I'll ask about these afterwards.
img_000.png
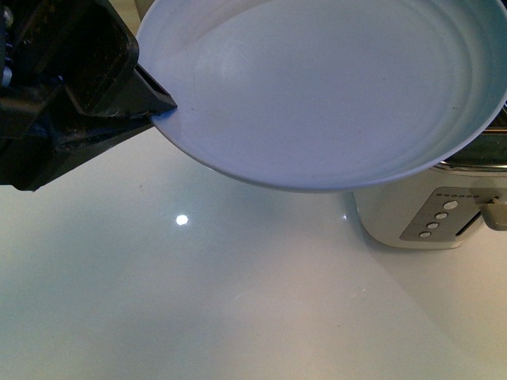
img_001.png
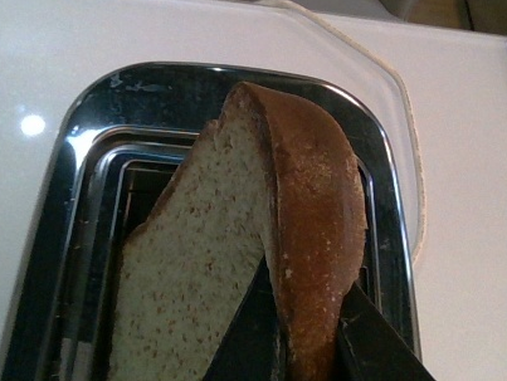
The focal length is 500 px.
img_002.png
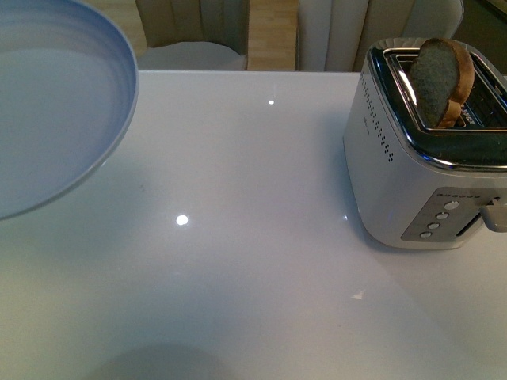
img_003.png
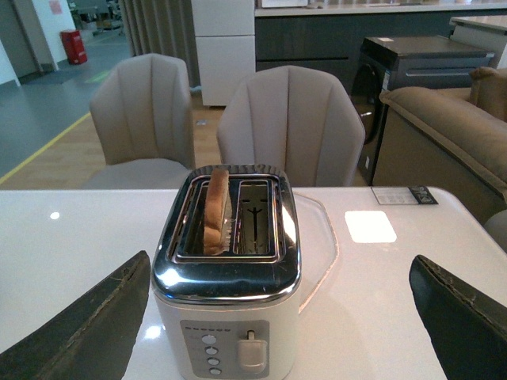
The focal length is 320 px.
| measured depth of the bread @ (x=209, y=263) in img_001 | 13.9 centimeters |
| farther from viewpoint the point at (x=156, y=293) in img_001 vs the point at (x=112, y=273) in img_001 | the point at (x=112, y=273) in img_001 |
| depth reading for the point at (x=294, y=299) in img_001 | 7.7 centimeters |
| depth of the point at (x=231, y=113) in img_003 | 106.2 centimeters |
